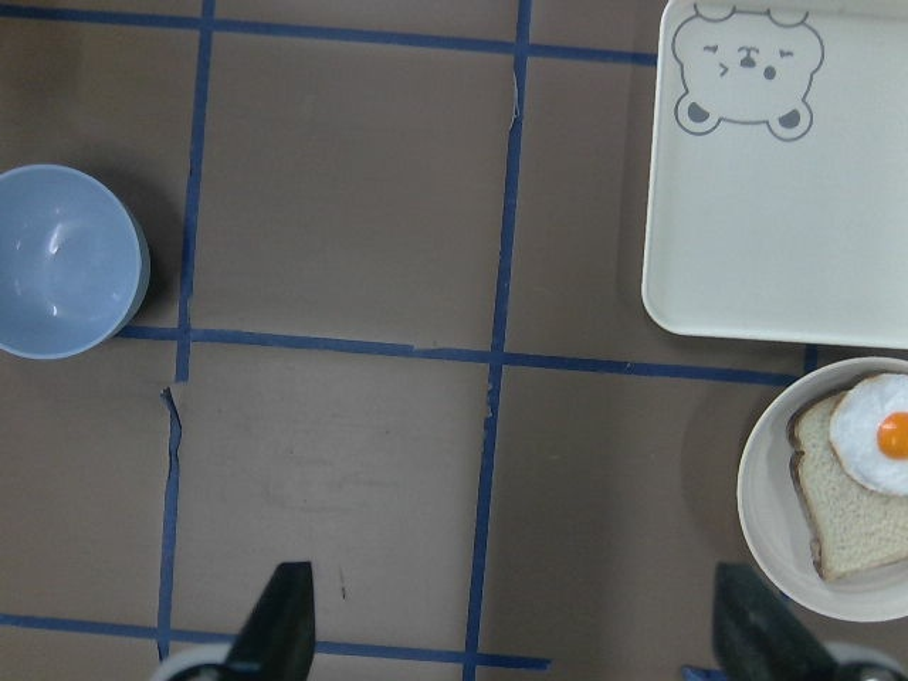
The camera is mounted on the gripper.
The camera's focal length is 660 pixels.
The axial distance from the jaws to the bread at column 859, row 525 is 32.0 cm.
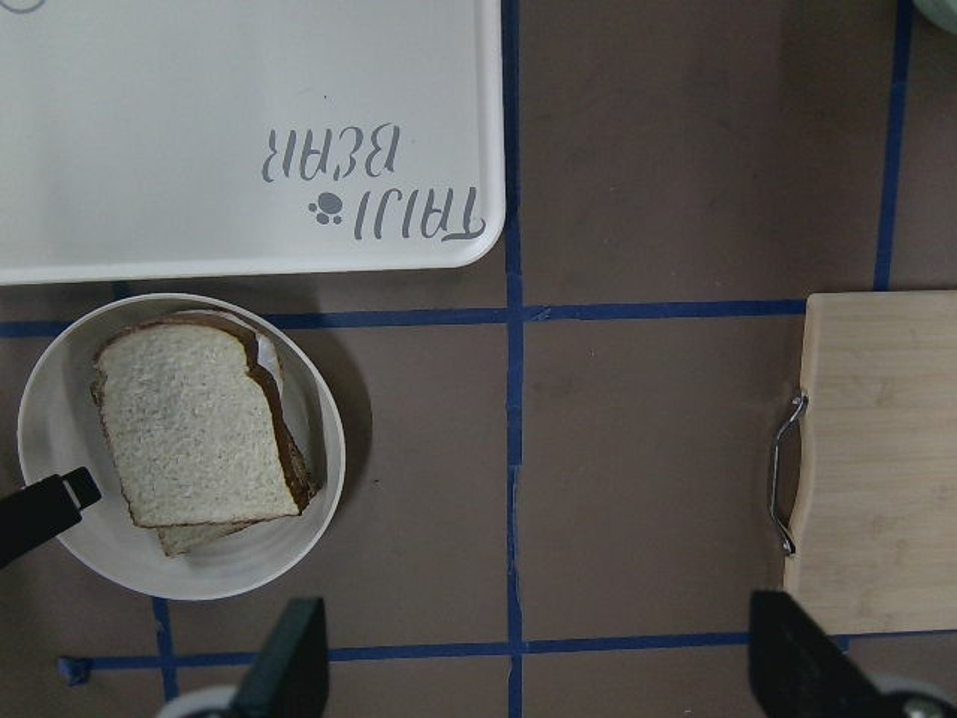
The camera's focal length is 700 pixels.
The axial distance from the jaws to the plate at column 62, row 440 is 28.2 cm.
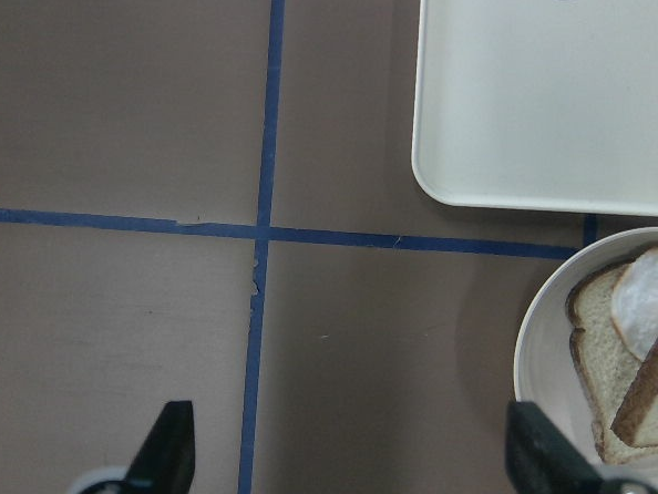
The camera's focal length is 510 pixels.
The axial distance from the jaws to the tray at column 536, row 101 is 22.9 cm.
